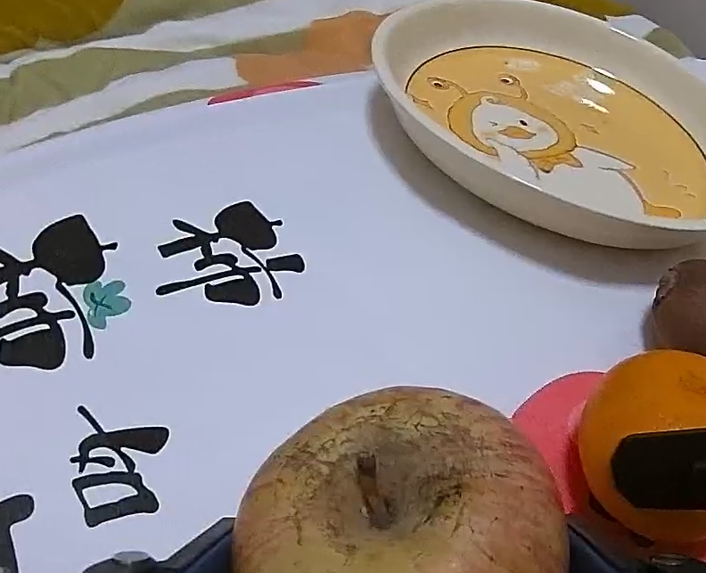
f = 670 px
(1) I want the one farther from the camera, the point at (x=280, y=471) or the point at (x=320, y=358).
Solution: the point at (x=320, y=358)
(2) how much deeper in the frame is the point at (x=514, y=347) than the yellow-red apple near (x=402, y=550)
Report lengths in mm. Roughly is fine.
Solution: about 117 millimetres
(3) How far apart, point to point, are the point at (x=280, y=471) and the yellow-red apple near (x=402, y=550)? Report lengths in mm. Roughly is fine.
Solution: about 32 millimetres
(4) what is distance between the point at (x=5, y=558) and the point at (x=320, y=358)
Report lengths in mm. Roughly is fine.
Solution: about 114 millimetres
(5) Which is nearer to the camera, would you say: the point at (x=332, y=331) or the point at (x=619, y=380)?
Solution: the point at (x=619, y=380)
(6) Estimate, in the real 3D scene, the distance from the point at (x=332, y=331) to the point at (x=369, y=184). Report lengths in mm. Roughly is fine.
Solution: about 80 millimetres
